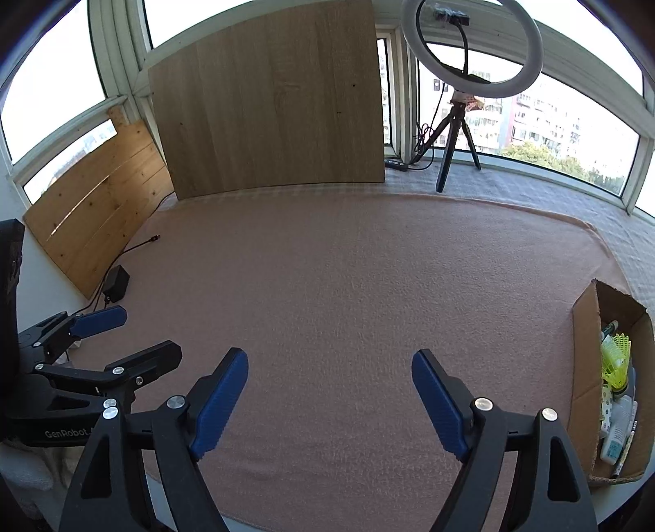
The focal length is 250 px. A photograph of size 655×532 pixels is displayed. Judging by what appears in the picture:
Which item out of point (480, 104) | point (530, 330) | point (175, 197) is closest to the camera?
point (530, 330)

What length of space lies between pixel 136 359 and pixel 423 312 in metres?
0.285

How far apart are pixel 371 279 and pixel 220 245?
10.85 inches

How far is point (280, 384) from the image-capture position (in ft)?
0.840

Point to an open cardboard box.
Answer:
(586, 368)

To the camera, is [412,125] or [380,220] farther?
[412,125]

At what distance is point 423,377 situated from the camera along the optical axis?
0.097m

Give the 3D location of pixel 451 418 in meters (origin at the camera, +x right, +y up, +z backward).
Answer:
(0.041, -0.045, -0.068)

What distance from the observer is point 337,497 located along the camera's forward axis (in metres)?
0.173

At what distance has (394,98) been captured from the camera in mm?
435

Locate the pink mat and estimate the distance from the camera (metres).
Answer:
[348,266], 0.349 metres

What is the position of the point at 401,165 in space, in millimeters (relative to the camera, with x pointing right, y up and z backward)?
(166, 271, -512)

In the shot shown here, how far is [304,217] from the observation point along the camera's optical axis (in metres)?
0.438

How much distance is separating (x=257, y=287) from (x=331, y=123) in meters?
0.343

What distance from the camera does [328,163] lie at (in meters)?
0.478

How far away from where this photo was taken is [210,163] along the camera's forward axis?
0.512 meters

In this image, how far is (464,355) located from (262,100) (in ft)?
1.834

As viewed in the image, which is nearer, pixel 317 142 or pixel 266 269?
pixel 266 269

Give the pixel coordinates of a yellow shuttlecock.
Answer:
(616, 360)

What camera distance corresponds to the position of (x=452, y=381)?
8.3cm

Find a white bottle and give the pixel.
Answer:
(618, 430)
